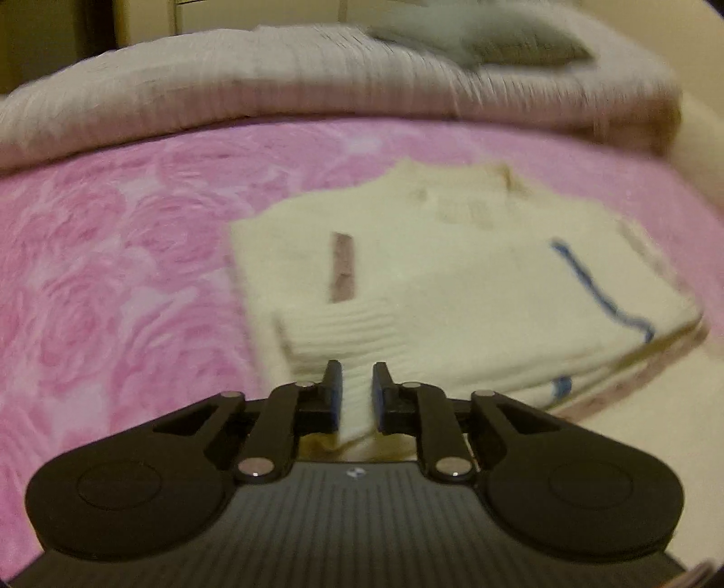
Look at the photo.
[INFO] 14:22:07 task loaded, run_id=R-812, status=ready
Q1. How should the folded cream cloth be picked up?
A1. Gently pinch a folded edge

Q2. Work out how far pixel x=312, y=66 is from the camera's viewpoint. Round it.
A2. 35 centimeters

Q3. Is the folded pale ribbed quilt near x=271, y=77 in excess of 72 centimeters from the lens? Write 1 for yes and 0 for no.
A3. 0

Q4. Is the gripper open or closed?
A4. Slightly open

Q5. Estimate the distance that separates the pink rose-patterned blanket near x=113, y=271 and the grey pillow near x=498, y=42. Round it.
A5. 62 centimeters

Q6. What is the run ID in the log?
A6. R-812

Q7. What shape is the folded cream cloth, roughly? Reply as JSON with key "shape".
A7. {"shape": "rectangular"}

